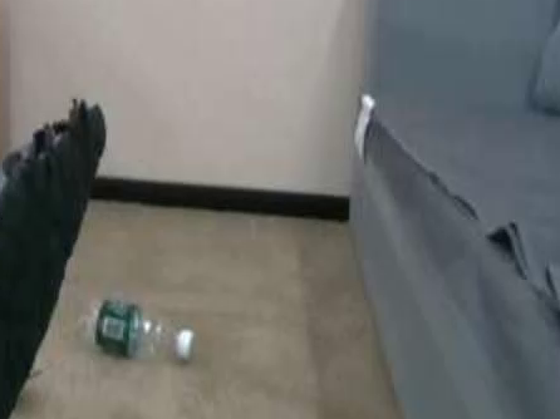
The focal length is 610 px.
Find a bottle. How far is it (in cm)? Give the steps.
Location: (126, 331)
Opposite edges: (91, 323), (192, 343)
Apparent size = sqrt((192 - 91)**2 + (343 - 323)**2) = 103 px
True size ~ 16.0 cm
Distance = focal length * true size / apparent size = 610 * 16.0 / 103 = 94.8 cm
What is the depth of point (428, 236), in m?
0.73
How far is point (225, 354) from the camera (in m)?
1.01
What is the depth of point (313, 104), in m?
1.50
